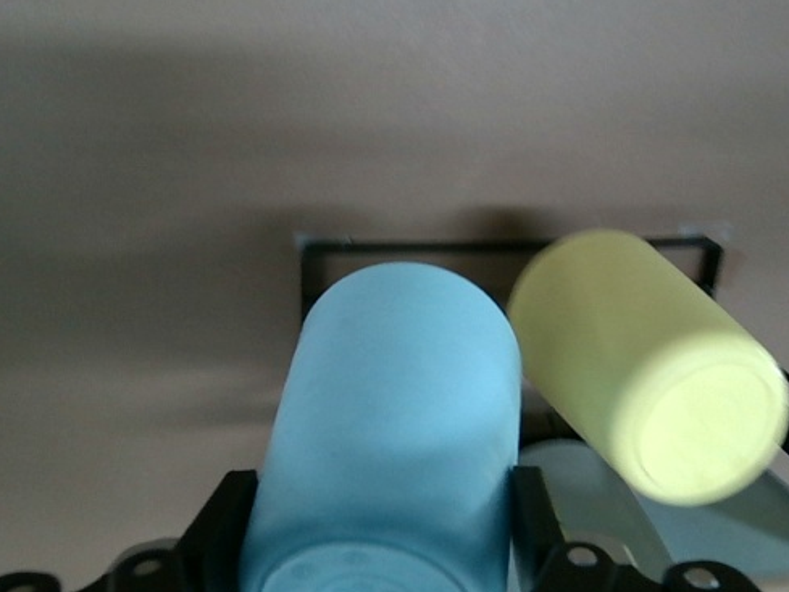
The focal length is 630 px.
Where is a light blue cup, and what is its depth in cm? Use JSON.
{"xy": [378, 529], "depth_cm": 11.8}
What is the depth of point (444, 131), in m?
0.304
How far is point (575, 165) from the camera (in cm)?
32.4
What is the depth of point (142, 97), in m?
0.272
